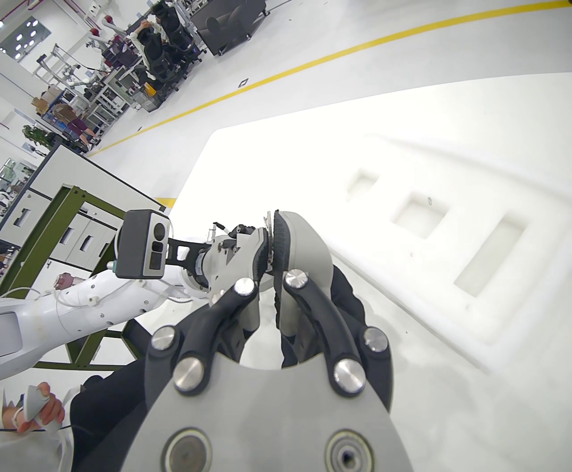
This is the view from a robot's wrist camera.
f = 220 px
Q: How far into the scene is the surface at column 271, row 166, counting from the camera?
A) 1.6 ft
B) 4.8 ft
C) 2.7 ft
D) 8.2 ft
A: A)
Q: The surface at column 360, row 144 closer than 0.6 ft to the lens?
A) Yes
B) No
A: B)
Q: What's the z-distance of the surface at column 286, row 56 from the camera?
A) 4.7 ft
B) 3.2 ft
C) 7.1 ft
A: C)
